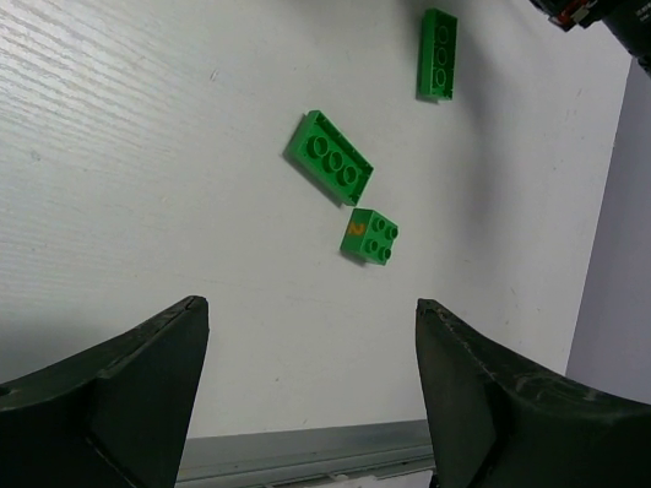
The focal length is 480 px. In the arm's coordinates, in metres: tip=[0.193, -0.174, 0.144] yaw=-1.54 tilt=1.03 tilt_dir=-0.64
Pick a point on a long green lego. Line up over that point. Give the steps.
Long green lego: pixel (318, 148)
Where the gripper would land: (126, 261)
Gap right in the picture ≈ 0.122 m
Gap up in the picture ≈ 0.060 m
Picture right, in the arm's axes = (cos(yaw), sin(yaw)) = (cos(-1.54), sin(-1.54)) = (0.031, -1.000)
Picture up, in the arm's axes = (-sin(yaw), cos(yaw)) = (1.000, 0.031)
Move = gap right × picture right + gap up × picture up = 0.122 × (0.031, -1.000) + 0.060 × (1.000, 0.031) = (0.064, -0.120) m
Goal = tip + move = (0.193, -0.174) + (0.064, -0.120) = (0.257, -0.294) m
Distance to move = √(0.064² + (-0.120)²) = 0.136 m
Lined up before the move (within 0.02 m)? 0.136 ≥ 0.02, so no
